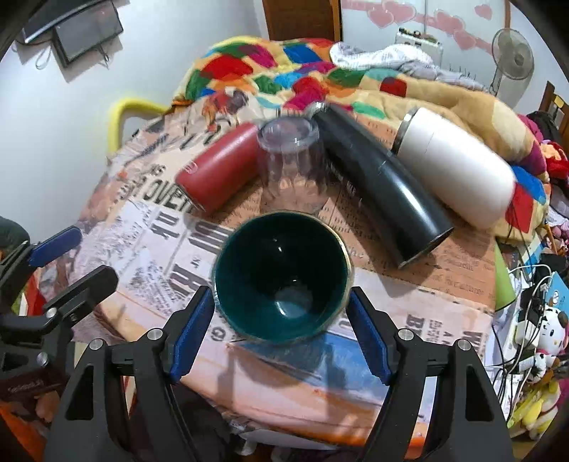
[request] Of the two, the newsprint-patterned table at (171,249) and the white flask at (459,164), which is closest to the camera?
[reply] The white flask
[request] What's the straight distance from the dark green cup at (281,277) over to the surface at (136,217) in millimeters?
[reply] About 256 millimeters
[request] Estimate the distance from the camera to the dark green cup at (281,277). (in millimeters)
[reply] About 150 millimeters
